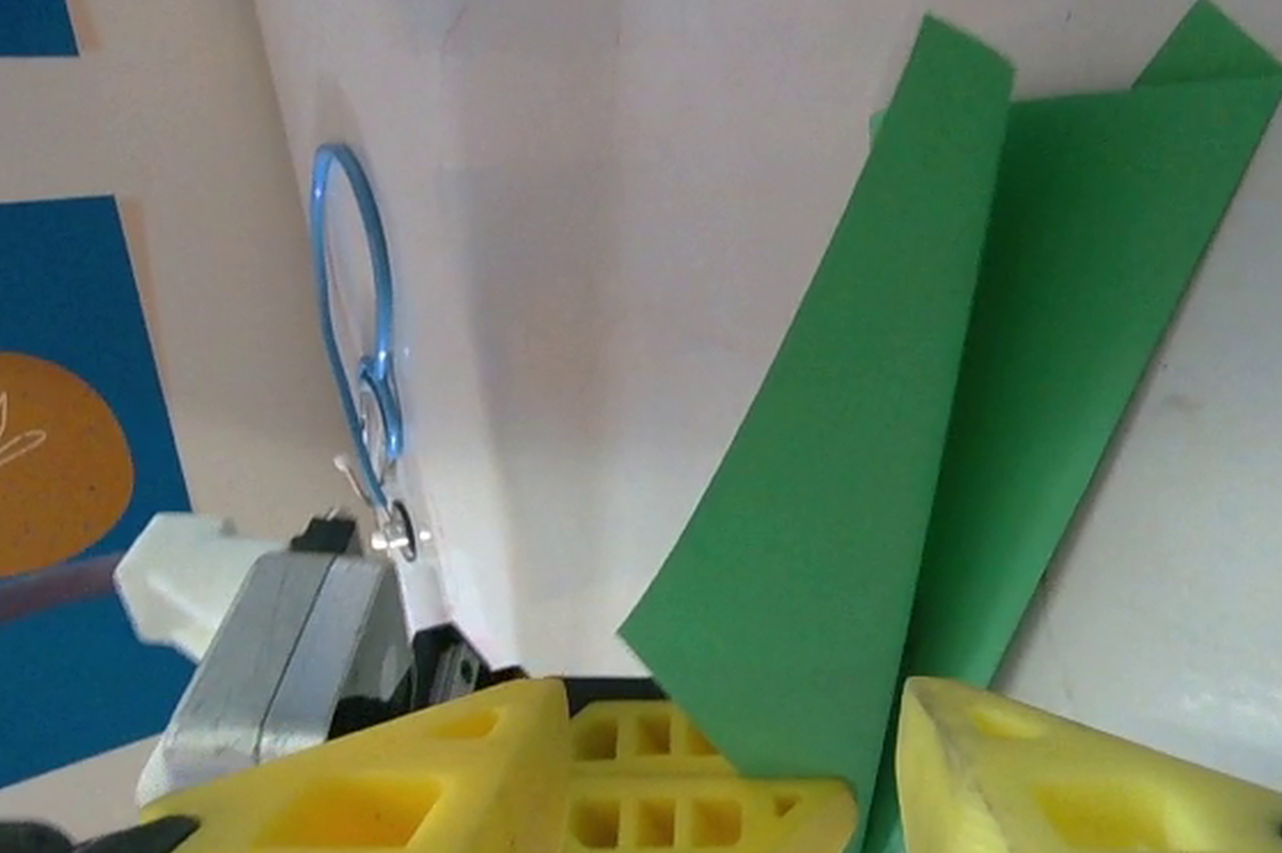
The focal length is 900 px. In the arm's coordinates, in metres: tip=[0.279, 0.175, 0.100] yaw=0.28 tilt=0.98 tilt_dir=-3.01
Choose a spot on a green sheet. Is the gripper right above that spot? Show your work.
Green sheet: pixel (881, 517)
Where the gripper would land: (1202, 510)
Error right in the image ≈ -0.034 m
Error up in the image ≈ -0.005 m
Image right, in the arm's axes = (cos(yaw), sin(yaw)) = (cos(0.28), sin(0.28)) = (0.961, 0.276)
Image up, in the arm's axes = (-sin(yaw), cos(yaw)) = (-0.276, 0.961)
Move = error right · image right + error up · image up = -0.034 · (0.961, 0.276) + (-0.005) · (-0.276, 0.961) = (-0.031, -0.014) m
Goal = tip + move = (0.279, 0.175) + (-0.031, -0.014) = (0.248, 0.161) m
Distance to move = √((-0.031)² + (-0.014)²) = 0.034 m
Lined up (within 0.02 m)? 0.034 ≥ 0.02, so no
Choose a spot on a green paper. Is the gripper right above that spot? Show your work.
Green paper: pixel (769, 620)
Where the gripper would land: (1202, 510)
Error right in the image ≈ -0.045 m
Error up in the image ≈ -0.028 m
Image right, in the arm's axes = (cos(yaw), sin(yaw)) = (cos(0.28), sin(0.28)) = (0.961, 0.276)
Image up, in the arm's axes = (-sin(yaw), cos(yaw)) = (-0.276, 0.961)
Move = error right · image right + error up · image up = -0.045 · (0.961, 0.276) + (-0.028) · (-0.276, 0.961) = (-0.036, -0.039) m
Goal = tip + move = (0.279, 0.175) + (-0.036, -0.039) = (0.243, 0.136) m
Distance to move = √((-0.036)² + (-0.039)²) = 0.053 m
Lined up (within 0.02 m)? 0.053 ≥ 0.02, so no
